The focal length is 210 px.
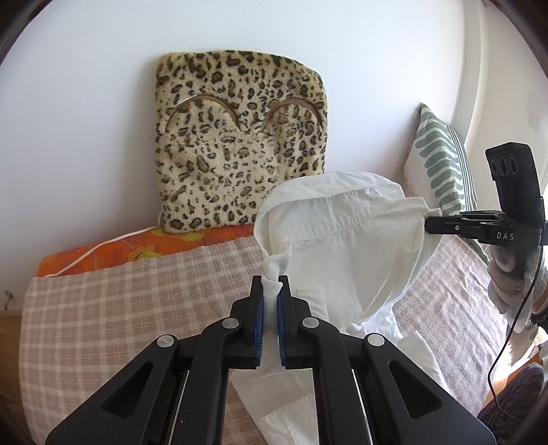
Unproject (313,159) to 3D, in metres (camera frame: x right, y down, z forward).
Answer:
(0.091, -0.142, 0.421)

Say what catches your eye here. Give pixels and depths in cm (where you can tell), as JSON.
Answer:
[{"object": "green-and-white striped pillow", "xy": [442, 164], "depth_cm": 57.1}, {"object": "leopard-print cushion", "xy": [240, 144], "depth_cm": 36.2}, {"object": "white shirt", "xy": [343, 257]}, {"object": "orange floral sheet", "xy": [144, 250], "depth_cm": 32.8}]

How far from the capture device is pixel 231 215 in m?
0.393

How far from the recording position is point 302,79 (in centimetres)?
33.2

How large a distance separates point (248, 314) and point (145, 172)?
15.07 inches

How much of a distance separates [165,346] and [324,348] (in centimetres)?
5.6

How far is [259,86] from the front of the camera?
1.052 ft

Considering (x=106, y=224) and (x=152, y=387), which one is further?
(x=106, y=224)

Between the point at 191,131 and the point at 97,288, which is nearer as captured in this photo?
the point at 97,288

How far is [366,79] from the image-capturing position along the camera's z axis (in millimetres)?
423

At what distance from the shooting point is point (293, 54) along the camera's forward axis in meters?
0.324

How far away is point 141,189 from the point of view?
14.26 inches

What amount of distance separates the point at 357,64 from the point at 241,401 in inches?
27.32

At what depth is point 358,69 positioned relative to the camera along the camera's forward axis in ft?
1.293

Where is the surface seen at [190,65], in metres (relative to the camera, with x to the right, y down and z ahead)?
(-0.132, -0.267, 0.254)

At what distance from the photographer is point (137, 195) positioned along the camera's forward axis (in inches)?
14.28

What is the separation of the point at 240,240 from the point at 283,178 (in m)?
0.155

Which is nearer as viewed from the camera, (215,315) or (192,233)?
(215,315)
